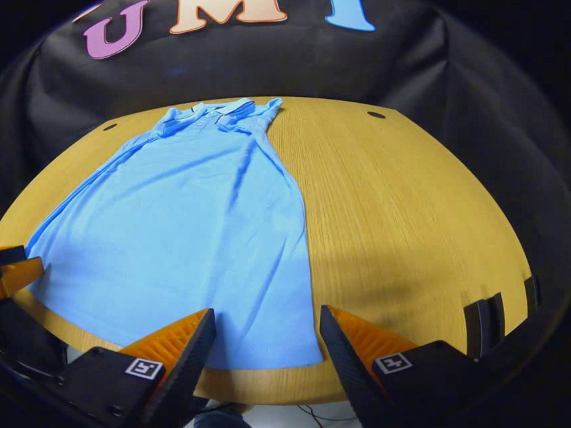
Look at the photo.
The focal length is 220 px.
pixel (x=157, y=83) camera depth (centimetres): 49.2
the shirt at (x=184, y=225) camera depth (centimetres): 20.3
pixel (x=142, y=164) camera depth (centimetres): 28.4
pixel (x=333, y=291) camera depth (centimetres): 16.2
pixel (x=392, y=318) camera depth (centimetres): 14.4
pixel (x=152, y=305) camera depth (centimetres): 13.8
